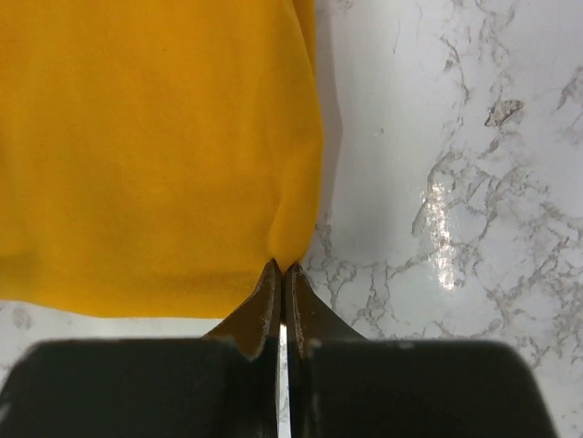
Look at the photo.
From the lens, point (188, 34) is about 0.139 m away.
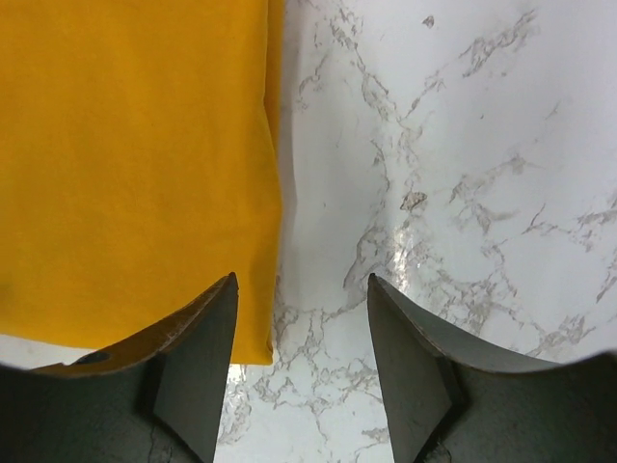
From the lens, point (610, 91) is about 0.167 m away.
